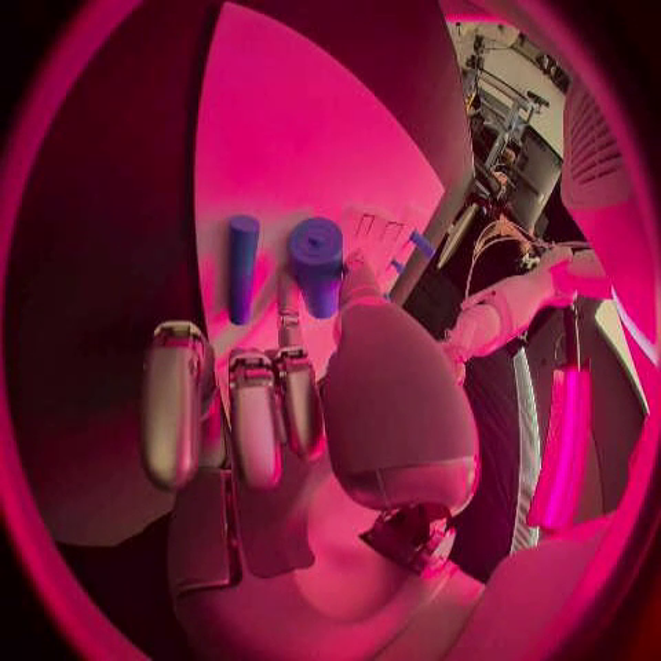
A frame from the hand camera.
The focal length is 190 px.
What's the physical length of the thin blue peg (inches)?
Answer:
1.9 inches
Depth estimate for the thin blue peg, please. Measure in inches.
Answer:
3.2 inches
